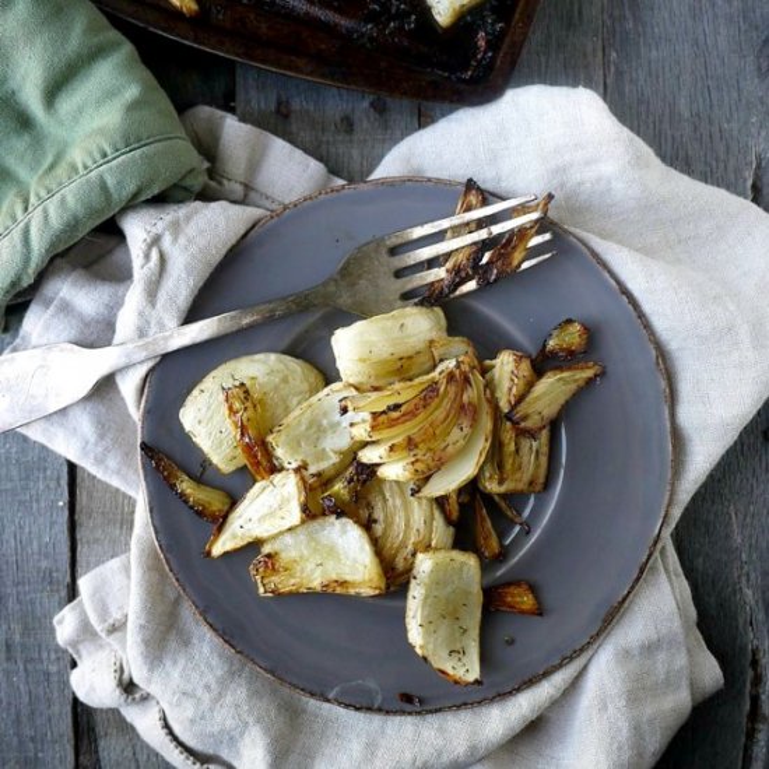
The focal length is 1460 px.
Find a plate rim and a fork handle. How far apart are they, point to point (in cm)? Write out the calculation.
Plate rim: at (611, 608), depth ≈ 55.4 cm
Fork handle: at (211, 329), depth ≈ 55.2 cm
Gap in the image plane ≈ 18.5 cm
Depth gap = 55.4 − 55.2 = 0.2 cm
Distance = √(gap in the image plane² + depth gap²) = √(18.5² + 0.2²) = 18.5 cm
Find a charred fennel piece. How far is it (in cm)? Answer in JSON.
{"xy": [319, 561], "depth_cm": 54.3}
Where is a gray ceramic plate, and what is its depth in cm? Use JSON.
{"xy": [562, 519], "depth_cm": 55.9}
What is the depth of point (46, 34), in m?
0.562
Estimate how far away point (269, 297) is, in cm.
56.1
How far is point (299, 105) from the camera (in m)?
0.608
